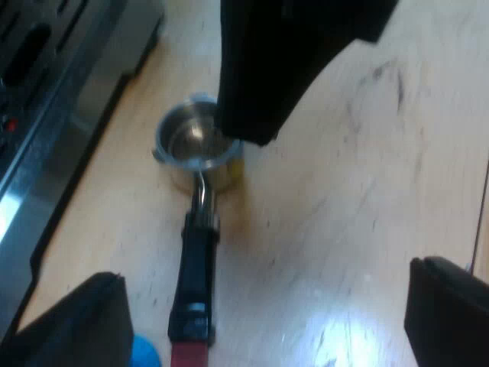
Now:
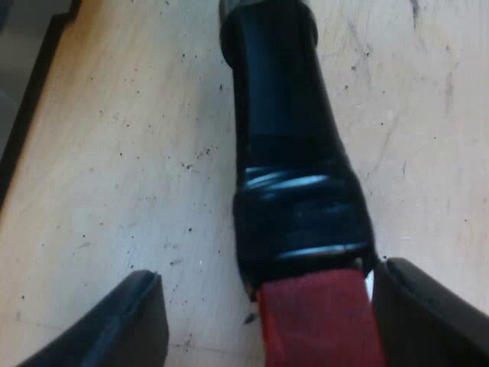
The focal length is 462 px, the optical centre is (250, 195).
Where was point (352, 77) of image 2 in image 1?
[343, 148]
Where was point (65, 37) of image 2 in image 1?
[126, 91]
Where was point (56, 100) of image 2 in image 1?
[112, 139]
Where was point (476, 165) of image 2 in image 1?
[431, 227]
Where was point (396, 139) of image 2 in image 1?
[371, 199]
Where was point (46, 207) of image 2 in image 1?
[95, 220]
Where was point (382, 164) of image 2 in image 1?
[358, 217]
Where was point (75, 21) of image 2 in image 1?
[135, 80]
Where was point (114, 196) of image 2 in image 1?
[147, 218]
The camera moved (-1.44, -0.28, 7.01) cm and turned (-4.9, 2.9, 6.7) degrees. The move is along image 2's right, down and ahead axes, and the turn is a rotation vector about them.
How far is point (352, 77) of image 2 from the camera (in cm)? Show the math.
In image 1: (343, 148)
Lens distortion: small
Corrected for the turn = (343, 148) rotated by (4.9, -2.9, -6.7) degrees = (312, 99)
Disparity in x = 312 − 352 = -40 px
Pixels from centre = 312 − 250 = 62 px
Depth = (focal length × move right − pixels from centre × move ahead) / disparity = (462 × (-1.44) − 62 × 7.01) / (-40) = (-665.28 − 434.62) / (-40) = -1099.9 / (-40) = 27.5 cm
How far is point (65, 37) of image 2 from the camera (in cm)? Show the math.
In image 1: (126, 91)
Lens distortion: small
Corrected for the turn = (126, 91) rotated by (4.9, -2.9, -6.7) degrees = (83, 64)
Disparity in y = 64 − 37 = 27 px
Pixels from centre = 64 − 195 = -131 px
Depth = (focal length × move down − pixels from centre × move ahead) / disparity = (462 × (-0.28) − (-131) × 7.01) / 27 = (-129.36 − (-918.31)) / 27 = 788.95 / 27 = 29.2 cm
